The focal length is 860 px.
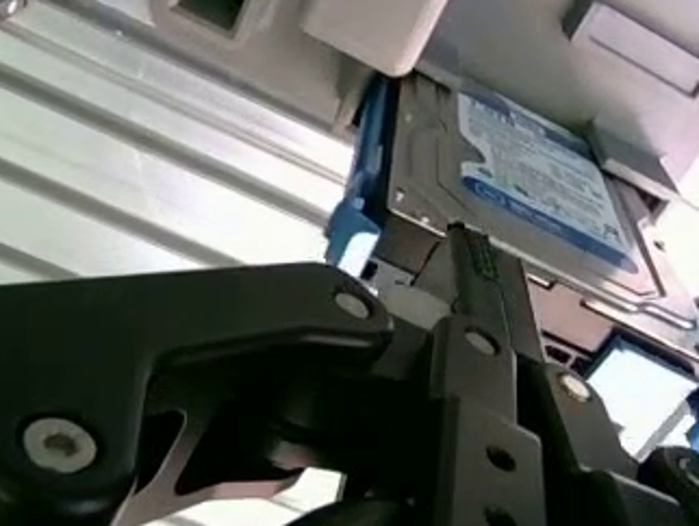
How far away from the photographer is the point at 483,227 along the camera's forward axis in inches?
8.47

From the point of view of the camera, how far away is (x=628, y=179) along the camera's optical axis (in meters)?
0.310

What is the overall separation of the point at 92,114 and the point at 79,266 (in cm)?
7.2

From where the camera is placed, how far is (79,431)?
0.261 feet

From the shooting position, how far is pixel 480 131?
11.03 inches

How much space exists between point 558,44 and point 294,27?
0.328 ft

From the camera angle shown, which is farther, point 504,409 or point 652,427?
point 652,427

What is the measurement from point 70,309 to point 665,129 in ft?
0.966

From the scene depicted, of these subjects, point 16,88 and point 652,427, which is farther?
point 16,88

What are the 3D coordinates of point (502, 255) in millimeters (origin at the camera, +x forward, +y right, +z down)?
(164, 29, -1)

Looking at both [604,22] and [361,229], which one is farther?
[604,22]

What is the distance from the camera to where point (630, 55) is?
31.9 cm

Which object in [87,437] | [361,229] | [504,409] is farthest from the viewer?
[361,229]

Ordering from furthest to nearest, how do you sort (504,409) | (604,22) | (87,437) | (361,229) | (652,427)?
(604,22) > (652,427) > (361,229) > (504,409) > (87,437)

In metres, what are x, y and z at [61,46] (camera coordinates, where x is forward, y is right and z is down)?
(0.352, -0.112, -0.084)

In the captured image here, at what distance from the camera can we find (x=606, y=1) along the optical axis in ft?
1.038

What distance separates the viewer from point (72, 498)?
2.87 inches

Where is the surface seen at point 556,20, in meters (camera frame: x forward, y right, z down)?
(0.322, 0.077, -0.089)

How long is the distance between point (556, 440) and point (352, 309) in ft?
0.109

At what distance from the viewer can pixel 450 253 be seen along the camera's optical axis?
0.517 ft

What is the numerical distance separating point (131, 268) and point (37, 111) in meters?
0.076

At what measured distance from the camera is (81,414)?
0.081 metres

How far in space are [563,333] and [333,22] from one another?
3.69 inches
